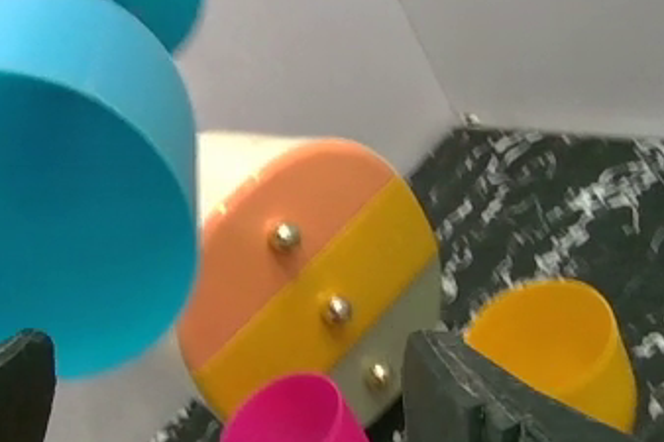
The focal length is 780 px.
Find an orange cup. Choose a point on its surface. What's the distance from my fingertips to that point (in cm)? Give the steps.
Where the fingertips would meet: pixel (226, 344), depth ≈ 14.9 cm
Orange cup: pixel (549, 329), depth ≈ 45.6 cm
Ahead = object depth - fingertip depth = 45.6 - 14.9 = 30.7 cm
Right of the fingertips ≈ 17.4 cm
Down from the fingertips ≈ 2.6 cm
Total distance = √(ahead² + right² + down²) = √(30.7² + 17.4² + 2.6²) = 35.4 cm
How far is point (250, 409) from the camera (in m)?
0.497
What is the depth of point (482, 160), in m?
0.878
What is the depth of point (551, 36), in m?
0.796
